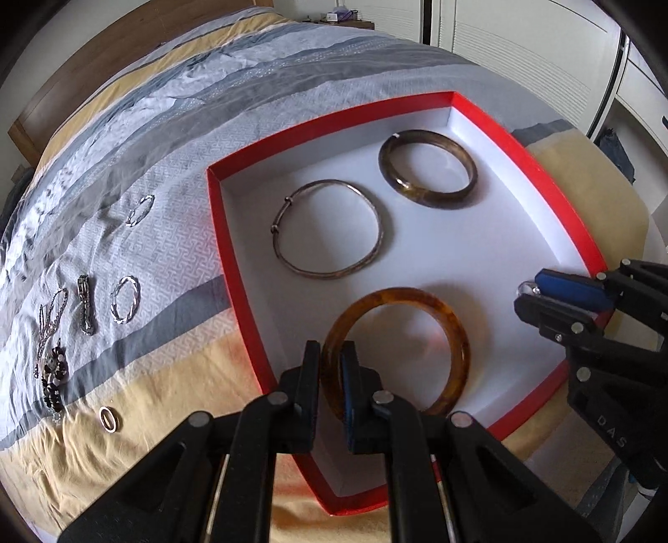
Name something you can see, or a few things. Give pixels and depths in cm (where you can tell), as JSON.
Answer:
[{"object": "clasp", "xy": [84, 304]}, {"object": "amber bangle", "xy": [455, 343]}, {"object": "dark bead bracelet", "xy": [57, 375]}, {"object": "chain", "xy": [52, 318]}, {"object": "small band ring", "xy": [107, 418]}, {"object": "white floor", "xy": [472, 259], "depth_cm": 14.1}]

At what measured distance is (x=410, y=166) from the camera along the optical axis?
0.171 m

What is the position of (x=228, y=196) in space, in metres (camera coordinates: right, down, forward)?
(-0.071, -0.058, 0.160)

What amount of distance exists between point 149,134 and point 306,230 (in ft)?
1.174

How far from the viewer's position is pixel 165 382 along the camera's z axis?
0.411ft

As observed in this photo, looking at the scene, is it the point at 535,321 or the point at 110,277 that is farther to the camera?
the point at 110,277

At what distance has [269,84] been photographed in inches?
10.50

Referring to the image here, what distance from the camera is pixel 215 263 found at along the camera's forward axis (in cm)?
15.3

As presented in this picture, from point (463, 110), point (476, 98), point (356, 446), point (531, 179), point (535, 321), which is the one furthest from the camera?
point (476, 98)

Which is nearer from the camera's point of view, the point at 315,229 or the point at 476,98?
the point at 315,229

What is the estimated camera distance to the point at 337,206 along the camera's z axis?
0.530ft

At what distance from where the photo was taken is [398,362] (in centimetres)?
12.1

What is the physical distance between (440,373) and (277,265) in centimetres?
10.8

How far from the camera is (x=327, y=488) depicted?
3.00 inches

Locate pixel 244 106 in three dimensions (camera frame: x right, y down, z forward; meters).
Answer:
(-0.104, -0.209, 0.242)

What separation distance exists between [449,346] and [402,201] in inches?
3.86

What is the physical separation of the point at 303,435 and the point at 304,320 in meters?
0.072

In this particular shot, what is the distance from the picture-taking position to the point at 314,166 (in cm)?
17.5
